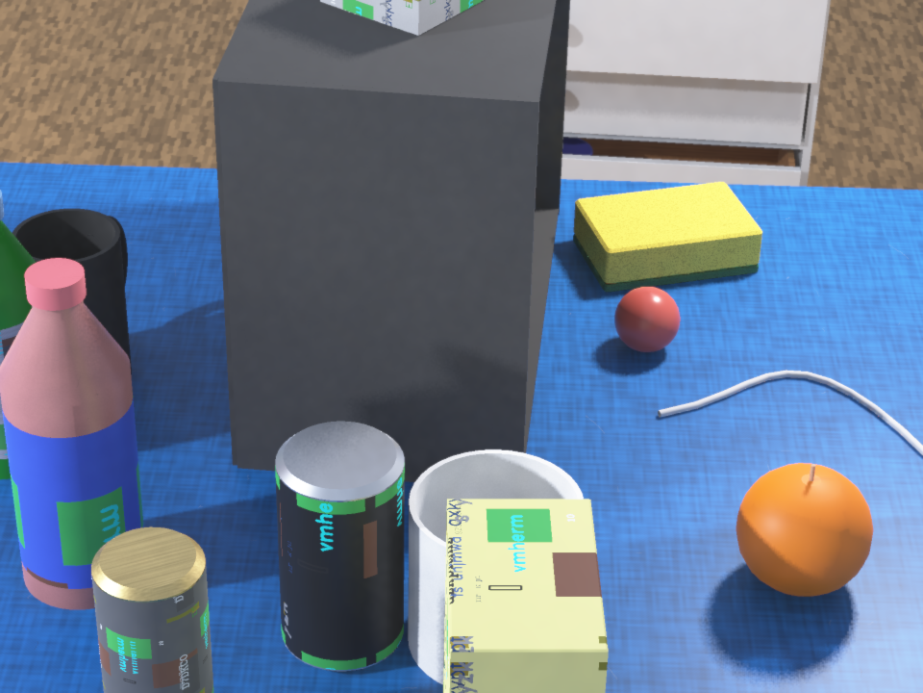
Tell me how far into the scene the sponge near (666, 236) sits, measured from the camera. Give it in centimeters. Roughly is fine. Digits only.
142
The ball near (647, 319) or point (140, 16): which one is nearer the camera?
ball near (647, 319)
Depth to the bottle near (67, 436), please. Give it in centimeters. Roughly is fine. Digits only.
108
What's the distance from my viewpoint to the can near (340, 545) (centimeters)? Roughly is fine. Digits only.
105
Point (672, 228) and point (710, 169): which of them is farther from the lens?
point (710, 169)
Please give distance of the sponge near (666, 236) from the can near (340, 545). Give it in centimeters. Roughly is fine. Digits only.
46
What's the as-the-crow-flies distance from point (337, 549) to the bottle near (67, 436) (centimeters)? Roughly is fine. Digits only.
15
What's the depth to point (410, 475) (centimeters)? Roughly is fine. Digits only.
124
